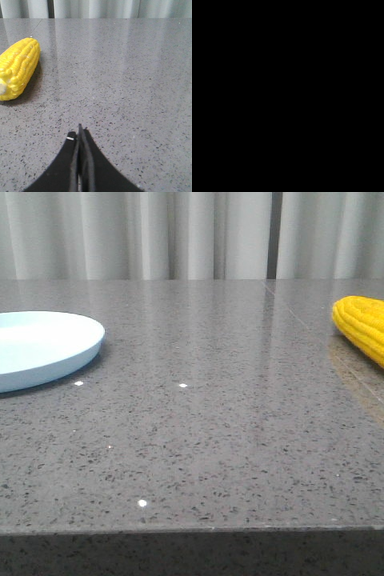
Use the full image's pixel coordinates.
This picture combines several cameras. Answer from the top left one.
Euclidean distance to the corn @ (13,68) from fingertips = 152 millimetres.
